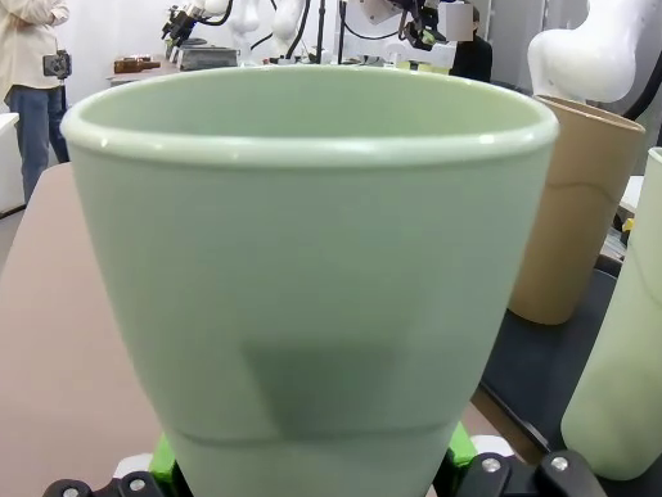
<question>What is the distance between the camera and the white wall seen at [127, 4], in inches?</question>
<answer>87.5 in.</answer>
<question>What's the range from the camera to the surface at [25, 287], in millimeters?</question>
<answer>302 mm.</answer>
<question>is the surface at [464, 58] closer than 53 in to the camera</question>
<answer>No.</answer>
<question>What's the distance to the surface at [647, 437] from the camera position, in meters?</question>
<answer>0.176 m.</answer>
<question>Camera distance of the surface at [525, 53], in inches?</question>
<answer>122.4 in.</answer>
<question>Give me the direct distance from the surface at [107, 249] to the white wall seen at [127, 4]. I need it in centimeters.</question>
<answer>280.1 cm.</answer>
